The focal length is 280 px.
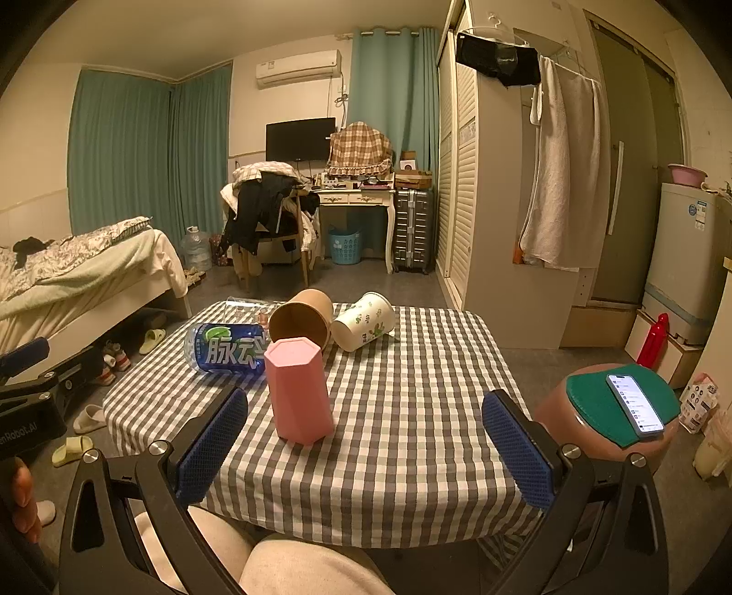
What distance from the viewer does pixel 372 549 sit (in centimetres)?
19.7

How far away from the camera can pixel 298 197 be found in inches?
70.72

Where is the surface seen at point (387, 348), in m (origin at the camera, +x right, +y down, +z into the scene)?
(0.033, 0.062, 0.422)

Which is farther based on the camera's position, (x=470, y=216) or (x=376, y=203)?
(x=376, y=203)

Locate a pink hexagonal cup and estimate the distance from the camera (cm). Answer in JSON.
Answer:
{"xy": [300, 389], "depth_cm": 23.8}

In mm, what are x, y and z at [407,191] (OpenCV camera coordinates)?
(339, -944, 2143)

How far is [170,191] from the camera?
281.1 centimetres

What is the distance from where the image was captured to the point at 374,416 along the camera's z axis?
0.298m

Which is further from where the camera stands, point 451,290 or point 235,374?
point 451,290

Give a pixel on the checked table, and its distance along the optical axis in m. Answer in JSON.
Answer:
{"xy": [412, 435], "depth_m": 0.271}

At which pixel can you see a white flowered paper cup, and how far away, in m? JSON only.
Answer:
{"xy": [364, 321], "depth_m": 0.405}

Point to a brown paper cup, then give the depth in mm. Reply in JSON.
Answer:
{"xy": [302, 321], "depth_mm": 440}

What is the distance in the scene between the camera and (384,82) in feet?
6.859

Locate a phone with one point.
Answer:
(634, 403)

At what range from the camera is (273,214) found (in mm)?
1521

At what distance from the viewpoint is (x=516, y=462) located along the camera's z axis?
7.4cm

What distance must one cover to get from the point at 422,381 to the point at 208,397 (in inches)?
11.01

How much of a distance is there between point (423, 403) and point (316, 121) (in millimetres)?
2819

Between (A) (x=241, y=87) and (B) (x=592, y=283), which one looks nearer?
(B) (x=592, y=283)

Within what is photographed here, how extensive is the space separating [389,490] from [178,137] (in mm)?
4131

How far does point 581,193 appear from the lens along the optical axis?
912 millimetres

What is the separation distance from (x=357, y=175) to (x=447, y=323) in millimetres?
2191
